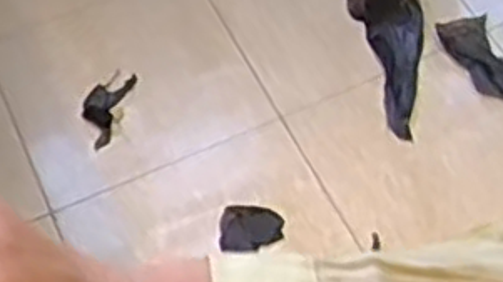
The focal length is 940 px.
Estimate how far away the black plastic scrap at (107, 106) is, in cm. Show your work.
Opposite edges: (131, 74), (97, 149)
Physical span ≈ 10.0 cm
Span in the image = √((131 - 97)² + (149 - 74)²) = 82 px
Distance from the camera = focal length × physical span / span in the image = 940 × 10.0 / 82 = 114.6 cm
